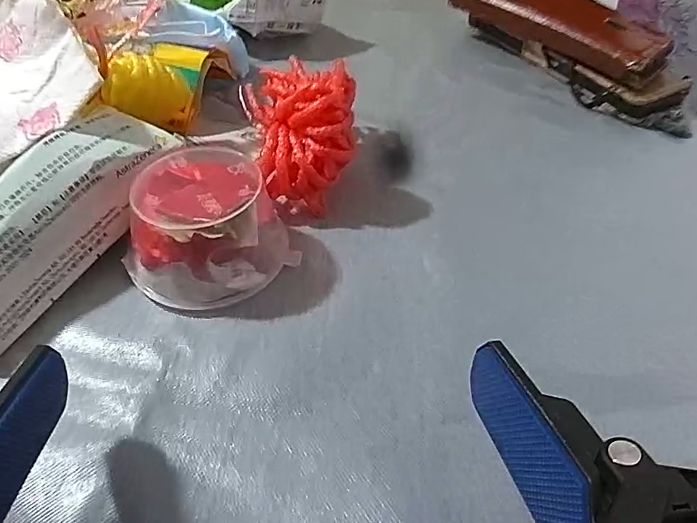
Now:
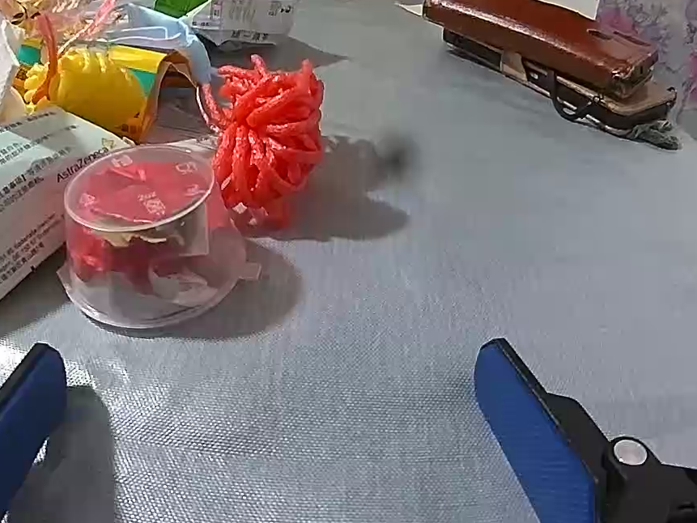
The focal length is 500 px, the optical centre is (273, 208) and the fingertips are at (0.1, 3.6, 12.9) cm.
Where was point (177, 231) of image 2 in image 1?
[231, 227]
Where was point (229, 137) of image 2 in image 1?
[272, 136]
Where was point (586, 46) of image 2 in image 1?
[603, 37]
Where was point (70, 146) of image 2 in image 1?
[126, 145]
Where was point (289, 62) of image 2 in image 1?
[322, 51]
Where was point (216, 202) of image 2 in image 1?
[263, 198]
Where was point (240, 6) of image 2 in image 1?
out of view
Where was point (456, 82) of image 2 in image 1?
[479, 70]
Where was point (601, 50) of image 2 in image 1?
[618, 41]
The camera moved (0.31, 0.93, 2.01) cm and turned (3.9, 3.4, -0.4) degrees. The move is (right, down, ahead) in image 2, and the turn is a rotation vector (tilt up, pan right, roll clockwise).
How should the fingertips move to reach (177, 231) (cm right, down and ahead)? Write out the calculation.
In image 1: (231, 227)
Lens distortion: small
Corrected for the turn = (231, 227) rotated by (-3.9, -3.4, 0.4) degrees = (200, 261)
Shift in y = 261 - 231 = 30 px
Pixels from centre = 261 - 208 = 53 px
Depth = (focal length * move down - pixels from centre * move ahead) / shift = (500 * 0.93 - 53 * 2.01) / 30 = (465 - 106.53) / 30 = 358.47 / 30 = 11.9 cm
Right of the camera = (x - centre x) * depth / focal length = (177 - 273) * 11.9 / 500 = -2.3 cm
Down from the camera = (y - centre y) * depth / focal length = (231 - 208) * 11.9 / 500 = 0.5 cm
Offset = (right, down, depth) - fingertips = (-2.3, 0.5, 11.9) - (0.1, 3.6, 12.9) = (-2.4, -3.1, -1.0) cm
Between the fingers? no
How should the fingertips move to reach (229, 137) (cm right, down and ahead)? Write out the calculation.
In image 1: (272, 136)
Lens distortion: small
Corrected for the turn = (272, 136) rotated by (-3.9, -3.4, 0.4) degrees = (243, 170)
Shift in y = 170 - 137 = 33 px
Pixels from centre = 170 - 208 = -38 px
Depth = (focal length * move down - pixels from centre * move ahead) / shift = (500 * 0.93 - (-38) * 2.01) / 33 = (465 - (-76.38)) / 33 = 541.38 / 33 = 16.4 cm
Right of the camera = (x - centre x) * depth / focal length = (229 - 273) * 16.4 / 500 = -1.4 cm
Down from the camera = (y - centre y) * depth / focal length = (137 - 208) * 16.4 / 500 = -2.3 cm
Offset = (right, down, depth) - fingertips = (-1.4, -2.3, 16.4) - (0.1, 3.6, 12.9) = (-1.5, -5.9, 3.5) cm
Between the fingers? no
